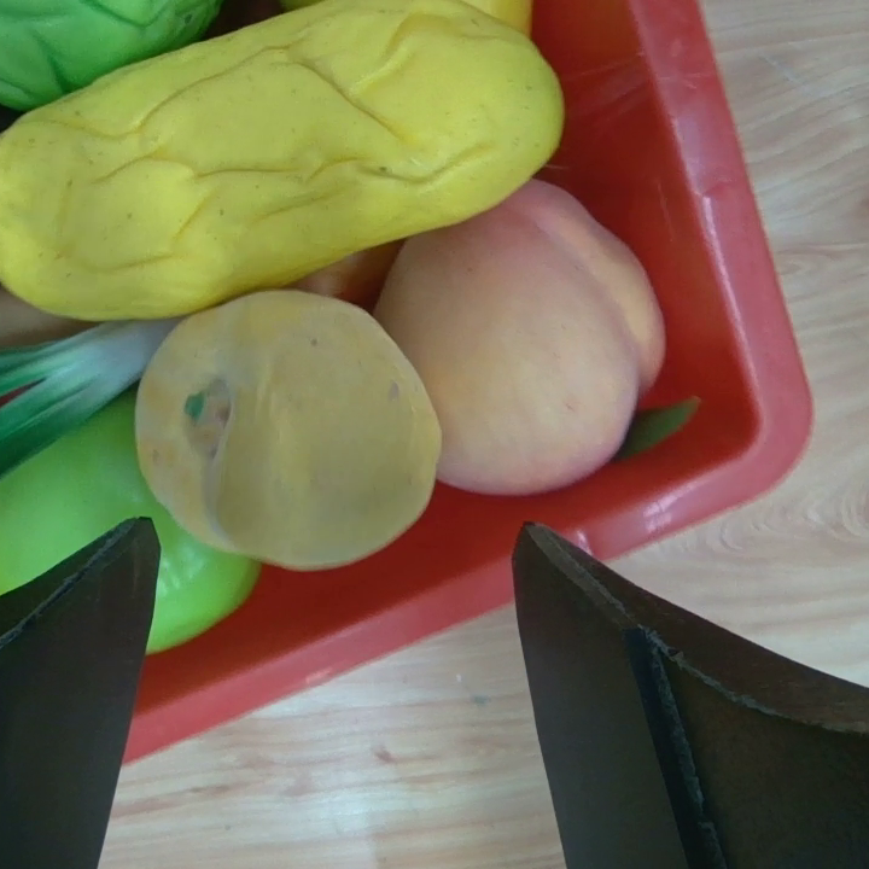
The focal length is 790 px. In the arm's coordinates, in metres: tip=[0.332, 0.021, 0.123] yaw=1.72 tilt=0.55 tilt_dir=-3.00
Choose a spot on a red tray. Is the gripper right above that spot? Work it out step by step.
Red tray: pixel (648, 161)
Where the gripper would land: (336, 537)
Gap right in the picture ≈ 0.067 m
Gap up in the picture ≈ 0.070 m
Picture right, in the arm's axes = (cos(yaw), sin(yaw)) = (cos(1.72), sin(1.72)) = (-0.149, 0.989)
Picture up, in the arm's axes = (-sin(yaw), cos(yaw)) = (-0.989, -0.149)
Move = gap right × picture right + gap up × picture up = 0.067 × (-0.149, 0.989) + 0.070 × (-0.989, -0.149) = (-0.079, 0.056) m
New position = tip + move = (0.332, 0.021) + (-0.079, 0.056) = (0.253, 0.077) m
Distance to move = √((-0.079)² + 0.056²) = 0.097 m
Lined up (within 0.02 m)? 0.097 ≥ 0.02, so no
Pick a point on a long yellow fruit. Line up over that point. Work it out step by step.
Long yellow fruit: pixel (337, 128)
Where the gripper would land: (336, 537)
Gap right in the picture ≈ 0.000 m
Gap up in the picture ≈ 0.074 m
Picture right, in the arm's axes = (cos(yaw), sin(yaw)) = (cos(1.72), sin(1.72)) = (-0.149, 0.989)
Picture up, in the arm's axes = (-sin(yaw), cos(yaw)) = (-0.989, -0.149)
Move = gap right × picture right + gap up × picture up = 0.000 × (-0.149, 0.989) + 0.074 × (-0.989, -0.149) = (-0.073, -0.011) m
New position = tip + move = (0.332, 0.021) + (-0.073, -0.011) = (0.259, 0.010) m
Distance to move = √((-0.073)² + (-0.011)²) = 0.074 m
Lined up already (within 0.02 m)? 0.074 ≥ 0.02, so no
